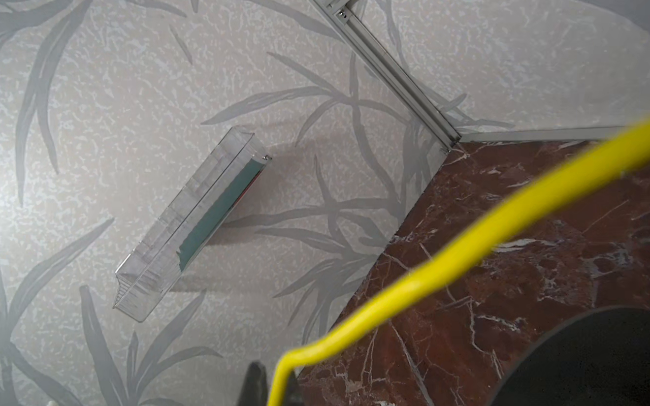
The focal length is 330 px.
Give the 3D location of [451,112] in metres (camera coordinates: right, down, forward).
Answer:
(0.263, -0.185, 0.770)

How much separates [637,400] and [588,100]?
0.416 meters

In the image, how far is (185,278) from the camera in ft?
2.107

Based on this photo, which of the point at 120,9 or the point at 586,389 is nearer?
the point at 586,389

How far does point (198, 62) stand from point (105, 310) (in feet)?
1.588

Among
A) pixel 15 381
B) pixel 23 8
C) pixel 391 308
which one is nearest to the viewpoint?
pixel 391 308

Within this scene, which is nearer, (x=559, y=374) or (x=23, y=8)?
(x=559, y=374)

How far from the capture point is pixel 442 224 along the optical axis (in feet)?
2.185

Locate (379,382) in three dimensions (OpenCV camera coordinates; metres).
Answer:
(0.079, 0.264, 0.562)

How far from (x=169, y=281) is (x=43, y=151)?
31.0cm

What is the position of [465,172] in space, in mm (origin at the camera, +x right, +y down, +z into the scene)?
(262, -57, 705)

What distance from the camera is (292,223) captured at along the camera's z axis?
72.0 centimetres

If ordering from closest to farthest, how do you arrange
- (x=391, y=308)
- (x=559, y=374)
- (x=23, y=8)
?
(x=391, y=308) → (x=559, y=374) → (x=23, y=8)

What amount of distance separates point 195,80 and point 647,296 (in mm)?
675

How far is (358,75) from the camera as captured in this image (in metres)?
0.731

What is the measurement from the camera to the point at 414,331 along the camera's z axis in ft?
1.882

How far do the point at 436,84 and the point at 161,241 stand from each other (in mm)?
623

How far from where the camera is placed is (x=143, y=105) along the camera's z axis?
56.1cm

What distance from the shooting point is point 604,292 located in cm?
43.8

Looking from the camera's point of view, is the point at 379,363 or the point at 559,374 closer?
the point at 559,374

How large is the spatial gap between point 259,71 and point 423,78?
340 millimetres

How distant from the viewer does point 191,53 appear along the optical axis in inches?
22.98

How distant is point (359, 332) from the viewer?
72 millimetres
